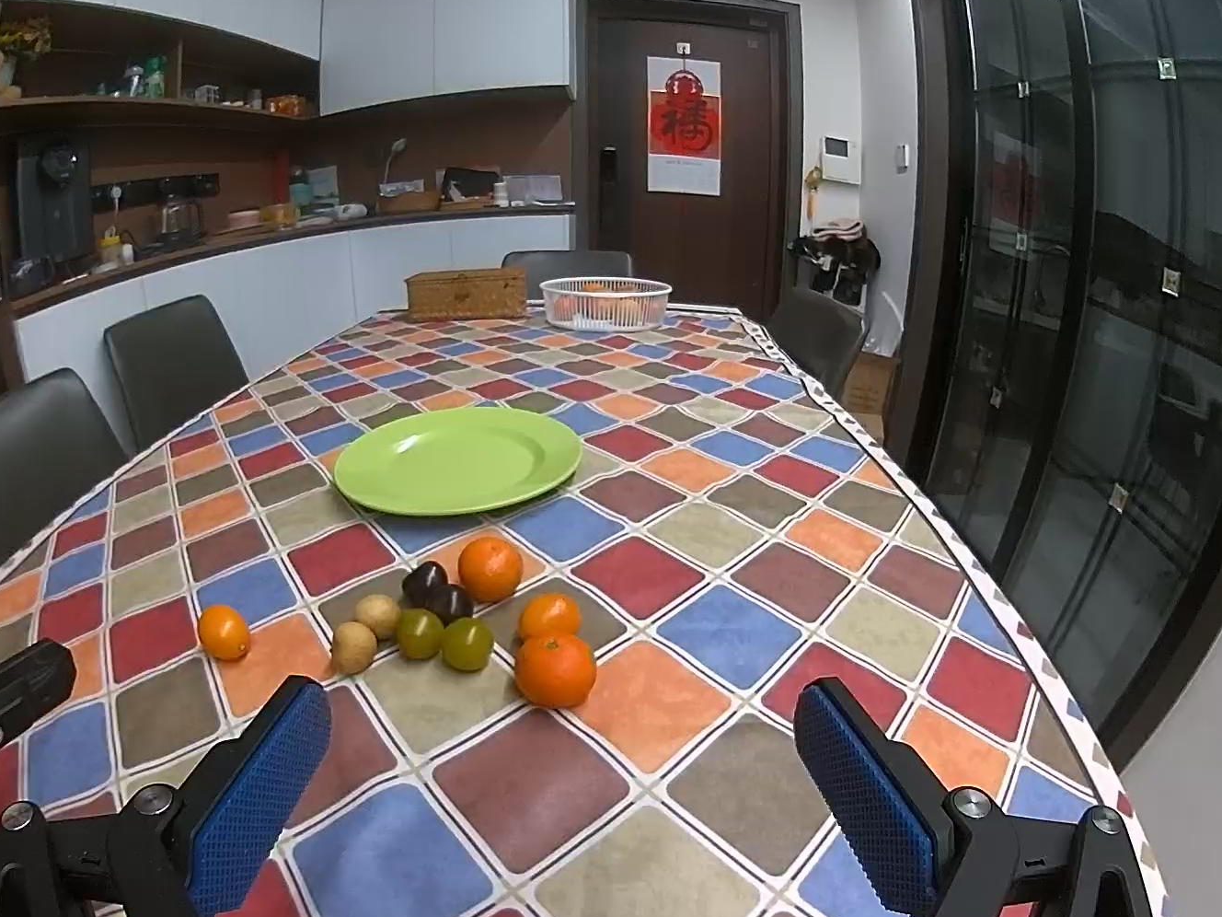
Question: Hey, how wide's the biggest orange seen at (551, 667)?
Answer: 4.0 cm.

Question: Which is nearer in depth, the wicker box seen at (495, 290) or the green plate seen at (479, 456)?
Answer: The green plate.

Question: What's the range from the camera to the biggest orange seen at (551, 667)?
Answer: 26.3 cm.

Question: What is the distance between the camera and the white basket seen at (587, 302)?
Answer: 99.8 cm.

